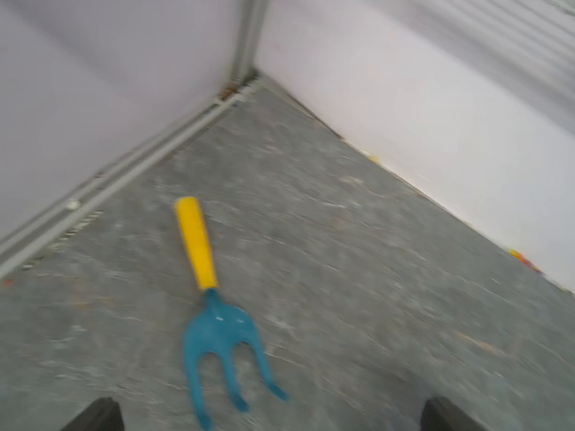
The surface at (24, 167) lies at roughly 28 centimetres from the camera.
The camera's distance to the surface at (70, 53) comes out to 27 centimetres.
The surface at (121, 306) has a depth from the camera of 27 centimetres.
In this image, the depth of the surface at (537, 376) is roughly 40 centimetres.
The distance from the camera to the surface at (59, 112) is 29 centimetres.
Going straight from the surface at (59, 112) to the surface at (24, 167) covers 6 centimetres.
